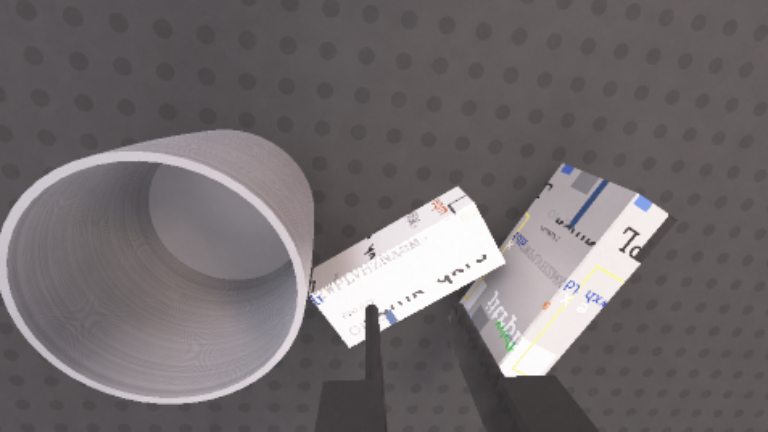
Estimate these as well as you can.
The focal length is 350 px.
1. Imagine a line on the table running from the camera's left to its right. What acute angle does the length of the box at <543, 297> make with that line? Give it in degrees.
about 59°
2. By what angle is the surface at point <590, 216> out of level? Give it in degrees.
about 90°
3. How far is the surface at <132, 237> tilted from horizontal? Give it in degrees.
about 85°
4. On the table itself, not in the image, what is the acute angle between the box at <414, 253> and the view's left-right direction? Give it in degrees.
about 30°
